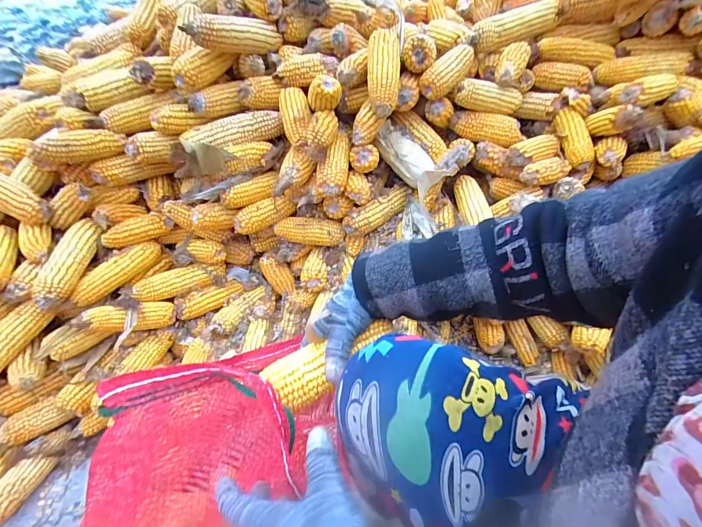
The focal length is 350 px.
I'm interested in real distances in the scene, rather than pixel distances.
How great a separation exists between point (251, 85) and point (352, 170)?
0.751ft

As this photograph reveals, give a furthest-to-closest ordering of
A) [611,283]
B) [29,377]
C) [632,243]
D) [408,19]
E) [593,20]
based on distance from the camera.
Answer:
[408,19]
[593,20]
[29,377]
[611,283]
[632,243]

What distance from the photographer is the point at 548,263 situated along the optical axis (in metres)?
0.300

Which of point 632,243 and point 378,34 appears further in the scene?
point 378,34

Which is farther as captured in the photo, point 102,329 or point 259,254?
point 259,254

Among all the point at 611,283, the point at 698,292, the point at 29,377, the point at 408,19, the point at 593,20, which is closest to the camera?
the point at 698,292

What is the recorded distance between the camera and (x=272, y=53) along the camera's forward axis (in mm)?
650

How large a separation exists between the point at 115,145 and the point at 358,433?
63.9 cm

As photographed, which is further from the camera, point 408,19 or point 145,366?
point 408,19

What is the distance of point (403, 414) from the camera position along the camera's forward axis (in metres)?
0.238

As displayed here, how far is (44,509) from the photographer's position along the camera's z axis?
560 mm

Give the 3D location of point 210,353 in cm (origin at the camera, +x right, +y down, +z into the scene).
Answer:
(-27.1, 17.4, 67.0)

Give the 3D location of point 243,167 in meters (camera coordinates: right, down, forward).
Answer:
(-0.196, -0.174, 0.633)

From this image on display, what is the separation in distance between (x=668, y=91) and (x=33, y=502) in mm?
1244

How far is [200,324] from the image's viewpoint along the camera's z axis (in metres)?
0.721

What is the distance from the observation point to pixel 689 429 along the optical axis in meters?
0.106

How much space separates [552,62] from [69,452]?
110.9cm

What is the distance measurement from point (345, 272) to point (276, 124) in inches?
12.09

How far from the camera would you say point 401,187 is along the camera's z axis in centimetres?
71.1

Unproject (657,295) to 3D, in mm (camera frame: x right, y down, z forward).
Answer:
(174, 18, 198)

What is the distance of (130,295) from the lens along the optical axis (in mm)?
659

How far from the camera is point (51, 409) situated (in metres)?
0.605
